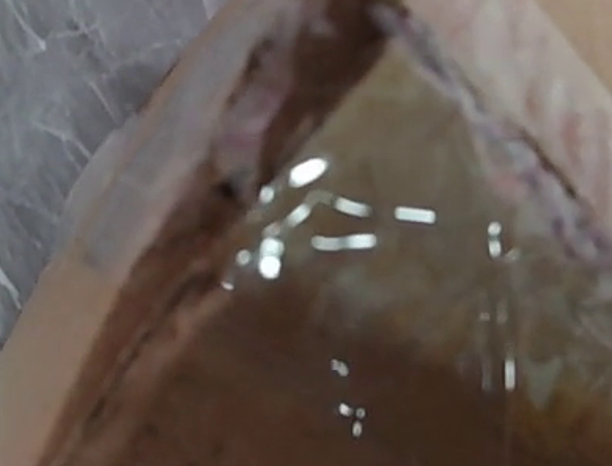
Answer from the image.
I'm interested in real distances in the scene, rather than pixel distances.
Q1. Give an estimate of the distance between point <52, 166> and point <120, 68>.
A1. 0.043m

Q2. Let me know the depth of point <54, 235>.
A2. 0.216m

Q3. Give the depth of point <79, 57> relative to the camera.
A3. 0.221m

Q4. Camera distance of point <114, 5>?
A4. 0.227m

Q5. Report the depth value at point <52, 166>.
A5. 0.217m

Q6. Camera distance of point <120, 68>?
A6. 0.228m

